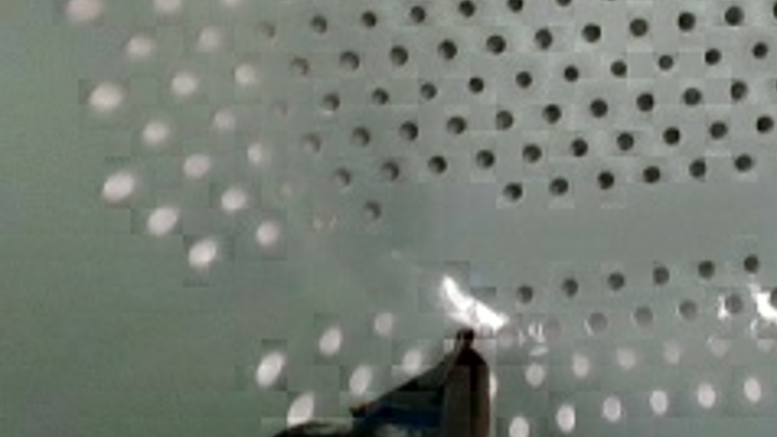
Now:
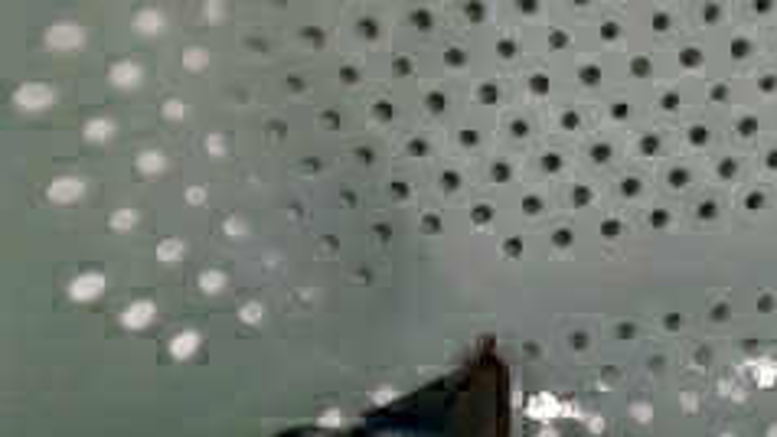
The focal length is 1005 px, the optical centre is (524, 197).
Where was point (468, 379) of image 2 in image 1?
on the gripper
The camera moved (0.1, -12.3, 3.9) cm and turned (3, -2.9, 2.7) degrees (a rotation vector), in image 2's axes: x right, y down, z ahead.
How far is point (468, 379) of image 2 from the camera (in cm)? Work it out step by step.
Same point in image 1: it moves with the camera, so can't triangulate
Estimated depth ≈ 14.0 cm
